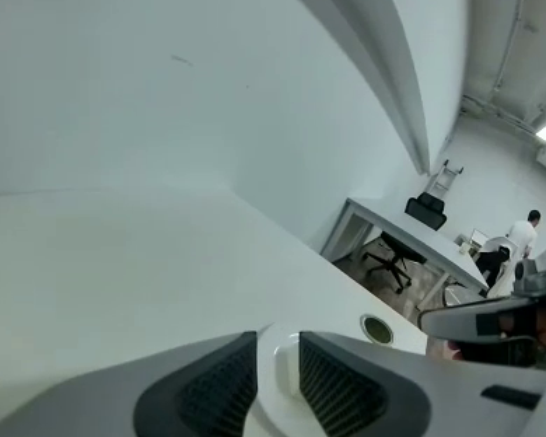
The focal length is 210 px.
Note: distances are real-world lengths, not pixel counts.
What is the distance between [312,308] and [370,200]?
1.55m

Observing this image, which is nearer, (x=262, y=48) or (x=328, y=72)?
(x=262, y=48)

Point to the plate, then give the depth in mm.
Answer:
[282, 390], 157 mm

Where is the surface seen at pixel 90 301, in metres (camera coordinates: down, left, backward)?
(0.083, 0.190, -0.170)

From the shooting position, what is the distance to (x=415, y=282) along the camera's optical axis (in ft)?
7.70

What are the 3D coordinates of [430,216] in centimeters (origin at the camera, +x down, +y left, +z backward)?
(-4.6, -189.8, -219.3)

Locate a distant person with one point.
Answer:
(529, 231)

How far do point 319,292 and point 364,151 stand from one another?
109.8 centimetres

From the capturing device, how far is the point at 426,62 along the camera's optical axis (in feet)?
2.62

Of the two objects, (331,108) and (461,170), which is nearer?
(331,108)

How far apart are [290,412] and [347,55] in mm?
957

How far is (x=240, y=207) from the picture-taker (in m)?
0.53

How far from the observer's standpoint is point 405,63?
0.73 metres

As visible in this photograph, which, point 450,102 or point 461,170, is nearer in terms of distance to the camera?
point 450,102

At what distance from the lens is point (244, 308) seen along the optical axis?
0.24m

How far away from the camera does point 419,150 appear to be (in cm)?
224.3

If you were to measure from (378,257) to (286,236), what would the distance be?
7.725 feet

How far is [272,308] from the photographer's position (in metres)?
0.26

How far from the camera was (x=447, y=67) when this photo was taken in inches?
46.26
